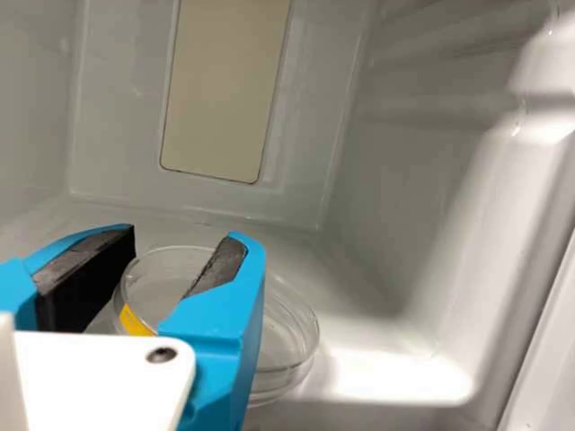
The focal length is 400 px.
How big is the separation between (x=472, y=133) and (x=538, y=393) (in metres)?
0.121

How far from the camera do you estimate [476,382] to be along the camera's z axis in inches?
7.12

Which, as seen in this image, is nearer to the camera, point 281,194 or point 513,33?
point 513,33

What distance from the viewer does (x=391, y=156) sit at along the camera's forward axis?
282 millimetres

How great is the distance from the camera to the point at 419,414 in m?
0.178

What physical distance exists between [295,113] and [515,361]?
0.245 metres

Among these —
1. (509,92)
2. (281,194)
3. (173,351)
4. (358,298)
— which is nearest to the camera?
(173,351)

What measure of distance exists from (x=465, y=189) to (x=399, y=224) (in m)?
0.061

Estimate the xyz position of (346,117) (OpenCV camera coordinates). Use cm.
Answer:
(5.1, -8.4, 34.9)

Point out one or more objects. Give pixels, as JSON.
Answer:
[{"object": "petri dish", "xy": [296, 337]}]

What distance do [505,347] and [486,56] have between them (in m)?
0.139

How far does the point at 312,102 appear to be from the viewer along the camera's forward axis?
1.133 ft

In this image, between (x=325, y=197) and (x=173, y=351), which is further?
(x=325, y=197)

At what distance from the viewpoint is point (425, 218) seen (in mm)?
234

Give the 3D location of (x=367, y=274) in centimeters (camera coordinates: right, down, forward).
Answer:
(5.6, 4.2, 28.6)

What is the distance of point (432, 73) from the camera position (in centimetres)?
24.7

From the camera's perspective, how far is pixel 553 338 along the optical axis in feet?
0.526

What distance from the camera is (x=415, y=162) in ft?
0.824
